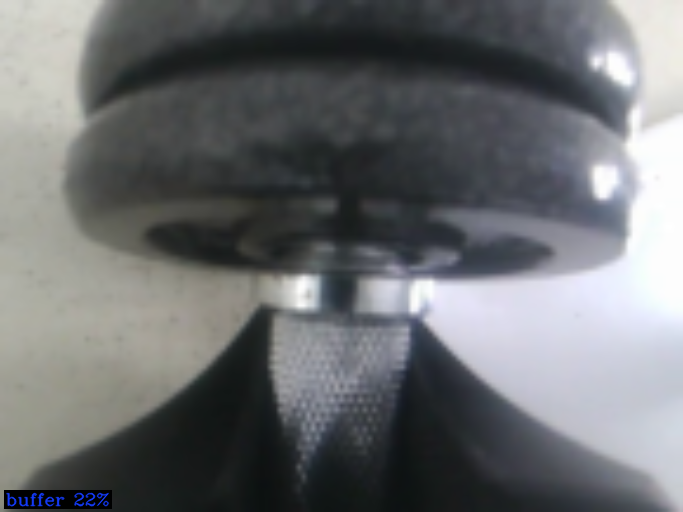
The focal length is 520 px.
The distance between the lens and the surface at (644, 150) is 18.6 centimetres.
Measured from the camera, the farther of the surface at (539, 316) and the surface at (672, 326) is the surface at (672, 326).
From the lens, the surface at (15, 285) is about 10.2 centimetres away.
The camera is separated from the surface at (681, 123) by 19.5 centimetres.
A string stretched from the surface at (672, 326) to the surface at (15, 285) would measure 20.2 centimetres.
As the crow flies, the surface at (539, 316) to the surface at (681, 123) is 9.8 centimetres.
